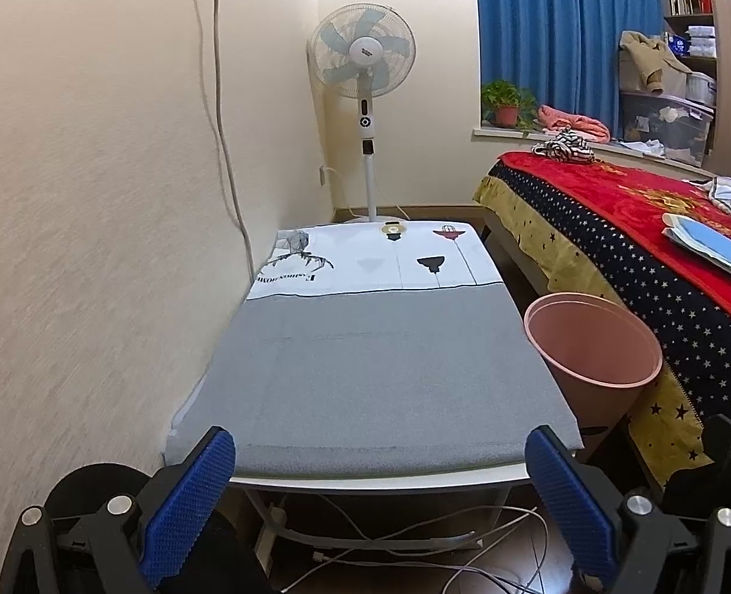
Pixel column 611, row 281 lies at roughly fifty-nine centimetres from the camera.
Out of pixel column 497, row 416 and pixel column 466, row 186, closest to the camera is pixel column 497, row 416.
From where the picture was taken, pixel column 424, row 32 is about one hundred forty-two centimetres away.
